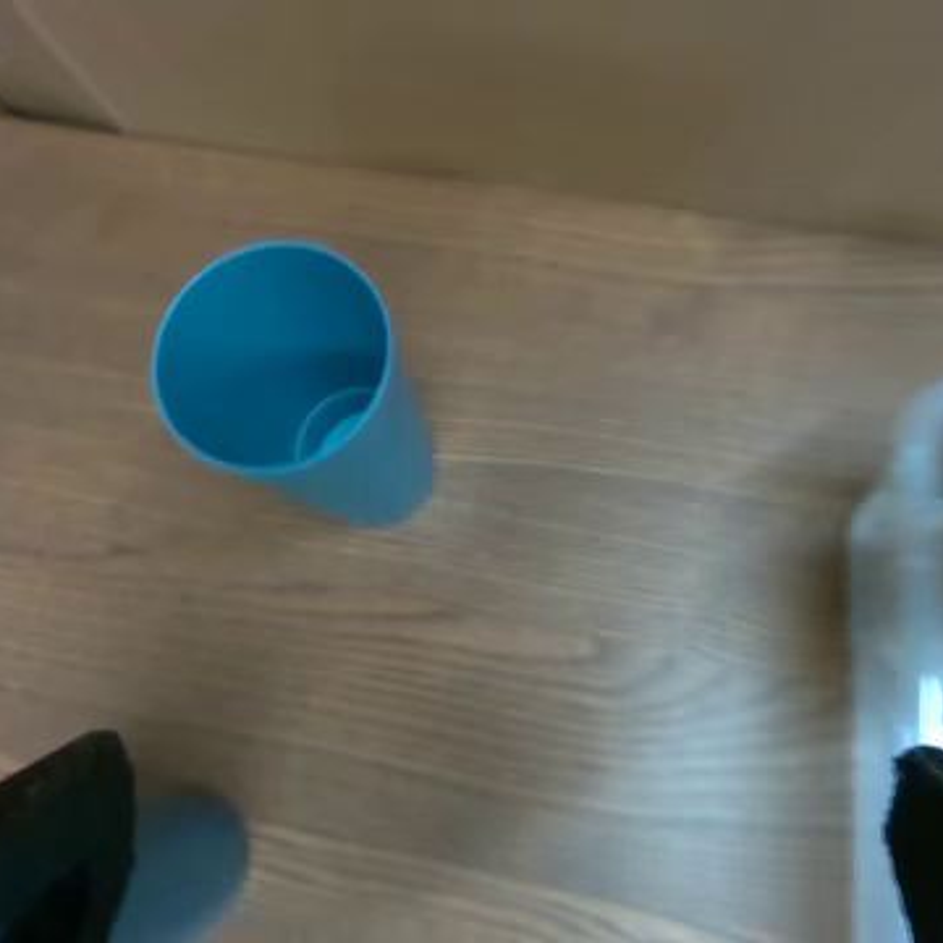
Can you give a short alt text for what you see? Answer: A blurry top-down view of a tabletop with an upright open blue cup, another blue object near a dark gripper finger, and a clear object at the right edge.
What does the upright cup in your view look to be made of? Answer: Plastic
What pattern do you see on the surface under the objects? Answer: Wavy wood grain
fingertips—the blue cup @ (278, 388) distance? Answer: about 33.8 cm
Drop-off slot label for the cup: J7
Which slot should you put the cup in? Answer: The cup should go in slot J7.
